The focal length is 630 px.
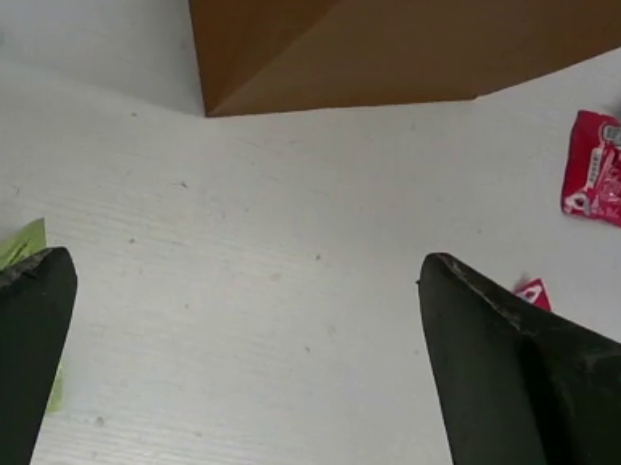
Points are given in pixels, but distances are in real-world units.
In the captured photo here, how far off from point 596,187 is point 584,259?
0.187 feet

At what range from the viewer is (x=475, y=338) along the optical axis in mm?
113

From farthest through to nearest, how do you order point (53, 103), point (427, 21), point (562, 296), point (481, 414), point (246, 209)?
point (562, 296)
point (246, 209)
point (53, 103)
point (427, 21)
point (481, 414)

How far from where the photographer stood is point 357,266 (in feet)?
1.328

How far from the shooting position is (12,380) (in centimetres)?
11.5

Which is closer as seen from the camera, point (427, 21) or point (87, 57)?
point (427, 21)

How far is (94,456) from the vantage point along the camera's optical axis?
0.319 metres

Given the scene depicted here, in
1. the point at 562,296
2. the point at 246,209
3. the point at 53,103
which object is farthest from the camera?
the point at 562,296

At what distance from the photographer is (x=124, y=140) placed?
337 millimetres

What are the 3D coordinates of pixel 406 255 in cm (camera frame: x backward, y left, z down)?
(-42.3, -6.2, 1.4)

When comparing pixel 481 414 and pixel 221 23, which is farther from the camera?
pixel 221 23

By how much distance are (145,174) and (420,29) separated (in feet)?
0.535

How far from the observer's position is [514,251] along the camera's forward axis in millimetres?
471

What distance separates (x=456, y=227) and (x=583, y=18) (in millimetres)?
177

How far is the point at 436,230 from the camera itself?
1.435ft

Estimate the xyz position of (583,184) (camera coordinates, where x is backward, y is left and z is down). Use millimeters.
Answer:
(-498, -209, -38)

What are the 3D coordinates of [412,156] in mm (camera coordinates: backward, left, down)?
(-433, -69, -52)

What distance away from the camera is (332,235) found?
0.397 metres

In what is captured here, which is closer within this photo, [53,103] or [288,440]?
[53,103]

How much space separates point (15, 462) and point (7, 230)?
21.4 centimetres

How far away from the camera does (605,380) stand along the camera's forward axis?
0.254 ft

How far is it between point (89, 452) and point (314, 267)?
0.162 metres

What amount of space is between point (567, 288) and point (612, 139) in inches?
4.80
